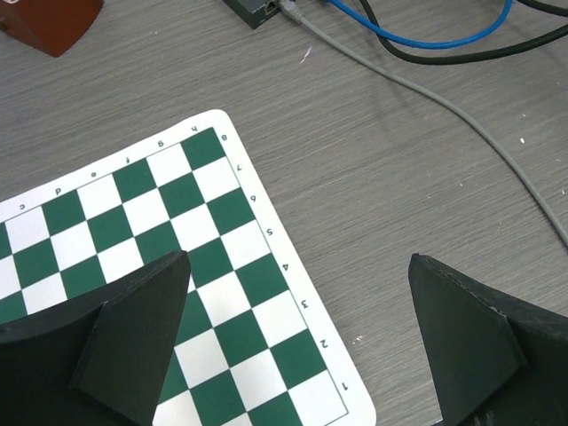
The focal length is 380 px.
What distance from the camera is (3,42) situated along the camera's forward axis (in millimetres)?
460

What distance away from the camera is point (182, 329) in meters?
0.339

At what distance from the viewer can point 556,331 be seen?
0.068m

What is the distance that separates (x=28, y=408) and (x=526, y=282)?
365 mm

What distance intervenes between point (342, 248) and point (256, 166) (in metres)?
0.118

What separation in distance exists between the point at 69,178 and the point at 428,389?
0.389m

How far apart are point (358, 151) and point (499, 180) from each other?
0.138 metres

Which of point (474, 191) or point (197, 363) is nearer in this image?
point (197, 363)

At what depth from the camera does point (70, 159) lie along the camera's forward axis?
403mm

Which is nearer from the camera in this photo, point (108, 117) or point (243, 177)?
point (243, 177)

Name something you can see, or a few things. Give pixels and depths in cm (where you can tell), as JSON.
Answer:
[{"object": "grey cable", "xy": [512, 162]}, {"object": "chessboard mat", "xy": [106, 230], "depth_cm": 37.4}]

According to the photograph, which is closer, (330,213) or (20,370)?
(20,370)

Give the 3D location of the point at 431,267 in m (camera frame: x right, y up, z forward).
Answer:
(0.048, -0.018, 0.122)

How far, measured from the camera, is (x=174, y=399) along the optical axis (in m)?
0.322

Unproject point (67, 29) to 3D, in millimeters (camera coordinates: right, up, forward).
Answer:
(-241, 204, 437)

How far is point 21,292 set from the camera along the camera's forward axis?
0.363 m

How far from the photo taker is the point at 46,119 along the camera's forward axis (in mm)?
421

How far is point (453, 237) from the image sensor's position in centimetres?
34.2
